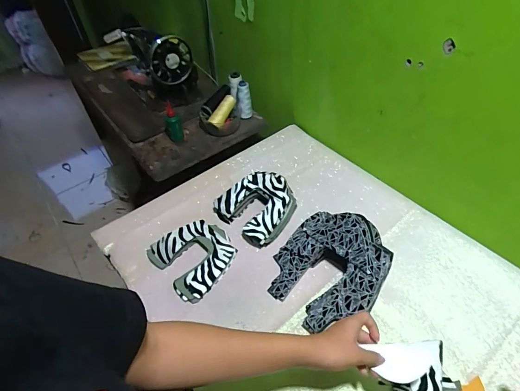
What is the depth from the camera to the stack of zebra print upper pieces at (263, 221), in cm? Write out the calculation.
Edges: (285, 178), (242, 234)
Actual size parallel to the image plane ≈ 16.1 cm
Apparent size = sqrt((285 - 242)^2 + (234 - 178)^2) = 71 px
Focal length ≈ 330 px
Distance from the camera = focal length * actual size / apparent size = 330 * 16.1 / 71 = 74.8 cm
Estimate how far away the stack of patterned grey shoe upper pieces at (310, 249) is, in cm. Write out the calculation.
Edges: (278, 300), (362, 215)
Actual size parallel to the image plane ≈ 22.0 cm
Apparent size = sqrt((362 - 278)^2 + (300 - 215)^2) = 120 px
Distance from the camera = focal length * actual size / apparent size = 330 * 22.0 / 120 = 60.5 cm
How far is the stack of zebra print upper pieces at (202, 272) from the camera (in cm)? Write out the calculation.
Edges: (173, 285), (229, 239)
Actual size parallel to the image plane ≈ 15.3 cm
Apparent size = sqrt((229 - 173)^2 + (285 - 239)^2) = 72 px
Distance from the camera = focal length * actual size / apparent size = 330 * 15.3 / 72 = 70.1 cm
